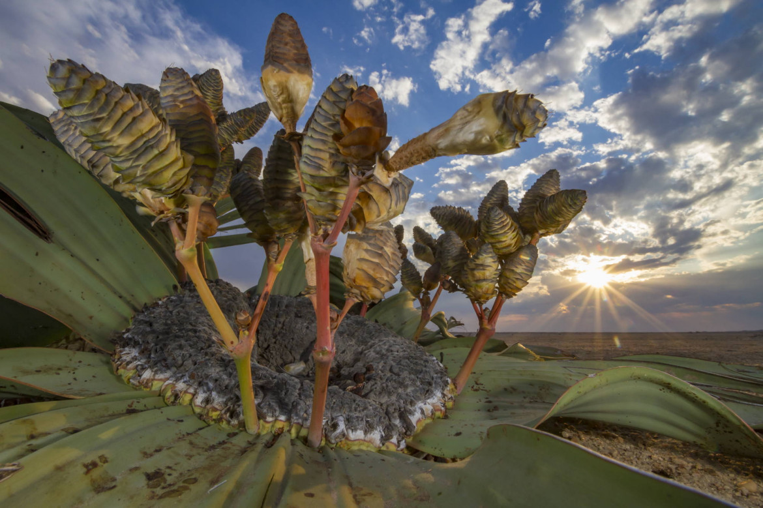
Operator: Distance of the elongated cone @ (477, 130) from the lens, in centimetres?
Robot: 21.9 centimetres
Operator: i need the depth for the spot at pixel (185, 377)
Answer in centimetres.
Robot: 34.7 centimetres
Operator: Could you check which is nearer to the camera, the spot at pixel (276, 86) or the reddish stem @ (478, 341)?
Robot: the spot at pixel (276, 86)
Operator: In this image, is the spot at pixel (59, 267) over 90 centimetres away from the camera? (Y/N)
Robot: N
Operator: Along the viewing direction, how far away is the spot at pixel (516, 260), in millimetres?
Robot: 416 millimetres
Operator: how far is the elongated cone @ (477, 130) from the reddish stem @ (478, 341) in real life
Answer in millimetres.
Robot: 287 millimetres
